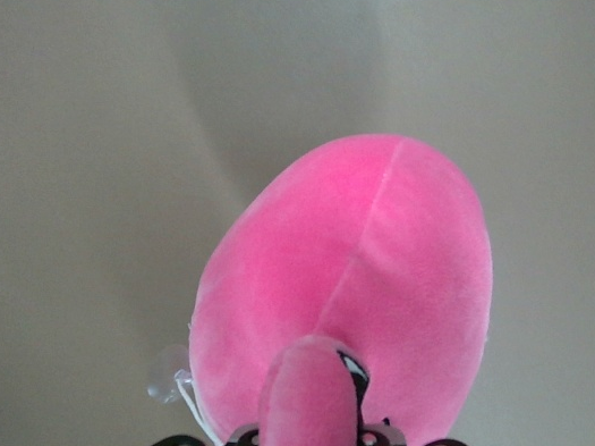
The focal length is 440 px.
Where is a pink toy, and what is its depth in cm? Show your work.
Position in the image: (357, 255)
Endpoints: (210, 424), (481, 211)
Span in the image = √((481 - 210)² + (424 - 211)²) = 345 px
Real span ≈ 15.7 cm
Depth = focal length · real span / span in the image = 440 · 15.7 / 345 = 20.0 cm
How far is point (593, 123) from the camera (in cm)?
36.7
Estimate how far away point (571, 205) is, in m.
0.394
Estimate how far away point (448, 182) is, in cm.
20.9
